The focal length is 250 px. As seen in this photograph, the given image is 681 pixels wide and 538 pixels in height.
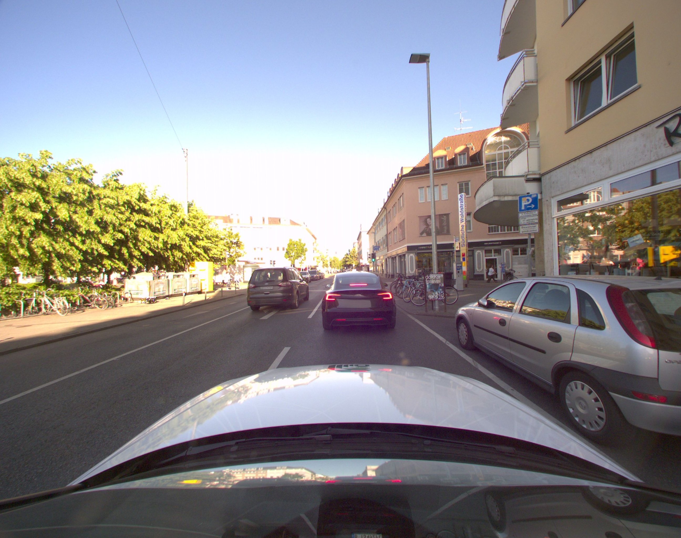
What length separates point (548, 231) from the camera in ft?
27.4

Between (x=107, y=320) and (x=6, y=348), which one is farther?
(x=107, y=320)

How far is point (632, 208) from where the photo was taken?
36.0 feet

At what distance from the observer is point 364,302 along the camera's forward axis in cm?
583

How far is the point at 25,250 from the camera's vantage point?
9452 millimetres

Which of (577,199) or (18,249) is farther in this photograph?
(18,249)

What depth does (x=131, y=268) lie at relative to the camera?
1633cm

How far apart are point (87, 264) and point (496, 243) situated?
2925 centimetres

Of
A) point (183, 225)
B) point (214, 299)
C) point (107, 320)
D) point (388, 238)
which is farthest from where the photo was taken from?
point (388, 238)

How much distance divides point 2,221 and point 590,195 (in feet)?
68.4

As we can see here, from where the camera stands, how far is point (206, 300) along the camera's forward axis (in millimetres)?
15250

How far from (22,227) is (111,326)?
5.86m

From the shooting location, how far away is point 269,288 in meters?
9.19

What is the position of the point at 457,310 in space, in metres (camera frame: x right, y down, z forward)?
(2.26, 0.87, 5.15)

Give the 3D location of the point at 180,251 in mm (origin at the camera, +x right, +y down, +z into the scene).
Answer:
(-11585, -1098, 17971)

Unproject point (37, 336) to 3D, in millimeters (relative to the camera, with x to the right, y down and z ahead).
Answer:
(-8418, 1871, 6982)

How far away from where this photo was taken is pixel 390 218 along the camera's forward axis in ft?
125

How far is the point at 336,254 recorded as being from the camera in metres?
64.9

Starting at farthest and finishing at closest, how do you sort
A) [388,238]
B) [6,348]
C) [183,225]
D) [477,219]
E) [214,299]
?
[388,238]
[183,225]
[214,299]
[477,219]
[6,348]

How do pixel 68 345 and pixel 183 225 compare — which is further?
pixel 183 225

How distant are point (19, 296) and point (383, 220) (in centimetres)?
3966

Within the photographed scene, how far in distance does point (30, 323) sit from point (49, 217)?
4.76 metres

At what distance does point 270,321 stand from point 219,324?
4.87ft
